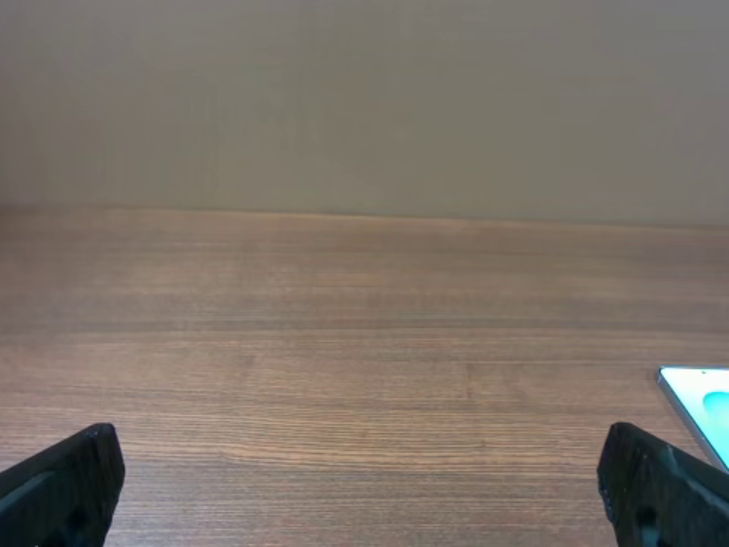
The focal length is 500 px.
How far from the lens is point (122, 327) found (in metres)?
0.415

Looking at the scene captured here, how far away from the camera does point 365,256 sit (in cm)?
53.9

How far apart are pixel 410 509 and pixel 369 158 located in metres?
0.427

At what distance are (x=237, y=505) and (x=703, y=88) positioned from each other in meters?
0.638

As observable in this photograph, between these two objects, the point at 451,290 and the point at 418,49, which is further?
the point at 418,49

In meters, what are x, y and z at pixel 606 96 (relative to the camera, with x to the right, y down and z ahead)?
(0.278, -0.203, 0.562)

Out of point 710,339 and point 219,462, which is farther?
point 710,339

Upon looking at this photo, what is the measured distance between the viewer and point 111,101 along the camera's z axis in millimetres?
572

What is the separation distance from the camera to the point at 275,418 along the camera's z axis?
1.088ft

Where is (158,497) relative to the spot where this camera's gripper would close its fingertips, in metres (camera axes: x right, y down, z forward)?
(-0.116, 0.093, 0.182)

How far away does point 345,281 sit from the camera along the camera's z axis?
19.37 inches

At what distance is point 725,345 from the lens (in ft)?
1.372

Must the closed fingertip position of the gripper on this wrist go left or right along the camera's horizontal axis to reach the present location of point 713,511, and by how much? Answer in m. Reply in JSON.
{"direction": "right", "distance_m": 0.049}

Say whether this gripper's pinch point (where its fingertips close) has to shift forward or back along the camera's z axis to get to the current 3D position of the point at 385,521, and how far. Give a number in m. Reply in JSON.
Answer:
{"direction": "forward", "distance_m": 0.173}

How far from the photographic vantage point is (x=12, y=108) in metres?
0.578

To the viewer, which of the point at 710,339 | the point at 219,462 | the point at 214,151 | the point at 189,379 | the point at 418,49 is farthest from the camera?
the point at 214,151

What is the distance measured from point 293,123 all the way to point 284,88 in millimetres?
40

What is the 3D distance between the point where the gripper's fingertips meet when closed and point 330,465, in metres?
0.222

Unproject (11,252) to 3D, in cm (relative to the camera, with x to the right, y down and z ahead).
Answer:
(-37.6, -2.2, 52.1)

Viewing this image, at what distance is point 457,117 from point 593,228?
0.226 meters

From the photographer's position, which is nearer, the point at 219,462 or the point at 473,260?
the point at 219,462

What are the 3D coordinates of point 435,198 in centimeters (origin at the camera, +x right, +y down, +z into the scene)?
(9.0, -9.5, 62.7)

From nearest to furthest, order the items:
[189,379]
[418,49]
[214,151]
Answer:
[189,379] < [418,49] < [214,151]

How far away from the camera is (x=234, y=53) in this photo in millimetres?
544

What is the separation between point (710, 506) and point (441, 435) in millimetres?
267

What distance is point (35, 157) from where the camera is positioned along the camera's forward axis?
60.7 centimetres

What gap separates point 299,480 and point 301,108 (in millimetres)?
425
